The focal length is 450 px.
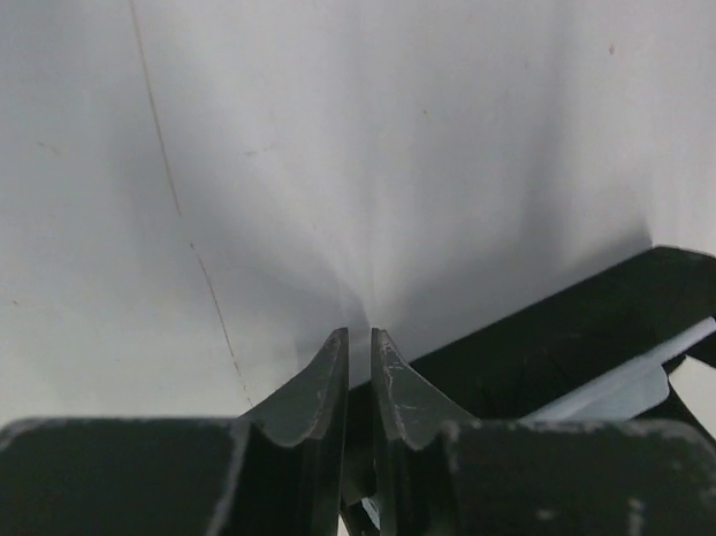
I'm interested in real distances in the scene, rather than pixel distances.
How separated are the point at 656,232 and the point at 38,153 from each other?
0.22 metres

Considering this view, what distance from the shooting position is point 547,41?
0.15 m

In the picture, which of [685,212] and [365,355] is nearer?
[365,355]

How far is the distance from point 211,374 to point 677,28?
208 millimetres

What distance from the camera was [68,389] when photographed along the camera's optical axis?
0.435 ft

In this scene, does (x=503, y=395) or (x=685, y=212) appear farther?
(x=685, y=212)

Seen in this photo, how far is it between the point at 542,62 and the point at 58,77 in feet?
0.48

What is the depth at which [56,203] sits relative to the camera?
0.12 meters

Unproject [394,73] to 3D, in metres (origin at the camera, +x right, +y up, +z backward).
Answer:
(0.011, 0.060, -0.140)

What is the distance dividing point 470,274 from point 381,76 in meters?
0.07

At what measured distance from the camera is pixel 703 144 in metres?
0.18

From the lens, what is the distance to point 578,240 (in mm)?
176

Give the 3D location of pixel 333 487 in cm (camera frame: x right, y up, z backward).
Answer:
(-0.5, -4.0, -8.2)

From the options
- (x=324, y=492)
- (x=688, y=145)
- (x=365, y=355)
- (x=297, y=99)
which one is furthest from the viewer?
(x=688, y=145)

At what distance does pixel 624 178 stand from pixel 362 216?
109 millimetres

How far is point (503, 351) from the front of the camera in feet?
0.51

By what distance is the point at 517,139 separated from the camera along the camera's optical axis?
15.8 cm

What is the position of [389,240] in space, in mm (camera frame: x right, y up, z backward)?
(11, 9, -152)

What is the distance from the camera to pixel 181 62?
4.80 inches

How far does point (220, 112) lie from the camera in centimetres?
12.8

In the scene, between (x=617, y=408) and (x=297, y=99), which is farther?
(x=617, y=408)

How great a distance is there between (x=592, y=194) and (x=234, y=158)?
0.438 feet

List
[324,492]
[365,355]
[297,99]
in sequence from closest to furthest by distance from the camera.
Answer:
1. [324,492]
2. [297,99]
3. [365,355]
